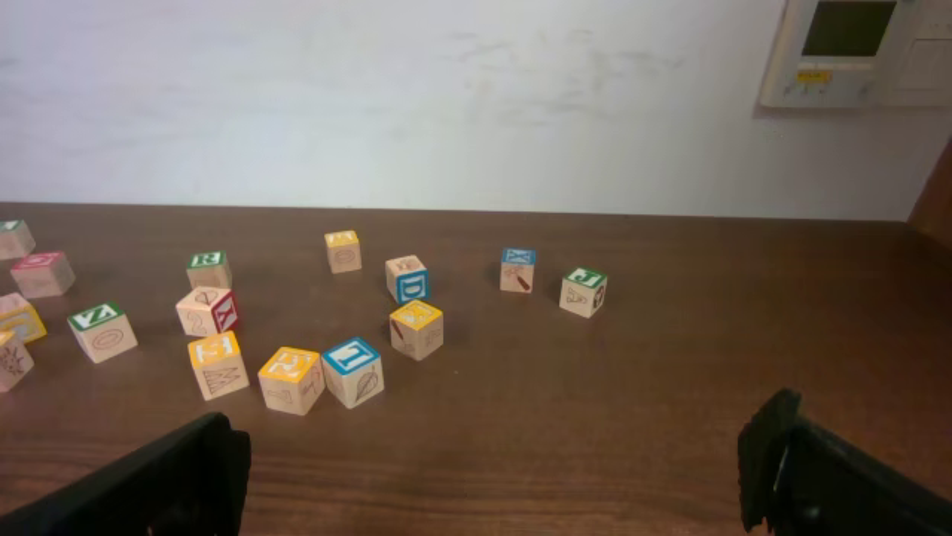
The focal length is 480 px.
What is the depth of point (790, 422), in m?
0.084
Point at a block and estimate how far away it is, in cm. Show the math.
Position in the image: (351, 359)
Edge pixels: (327, 386), (380, 359)
Size in the image = sqrt((380 - 327)^2 + (386 - 359)^2) = 59 px
Real size ≈ 4.2 cm
Depth = focal length * real size / size in the image = 480 * 4.2 / 59 = 34.2 cm
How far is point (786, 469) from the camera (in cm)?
8.5
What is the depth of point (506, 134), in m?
0.598
